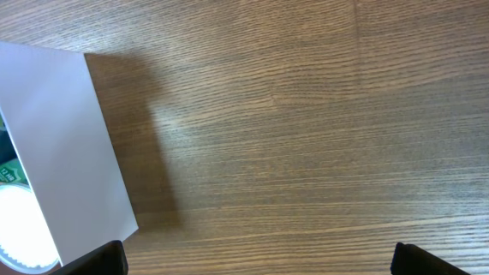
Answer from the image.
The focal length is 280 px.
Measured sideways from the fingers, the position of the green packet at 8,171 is twenty centimetres to the left.
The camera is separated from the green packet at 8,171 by twenty-two centimetres.
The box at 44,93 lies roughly twenty-three centimetres from the fingertips.
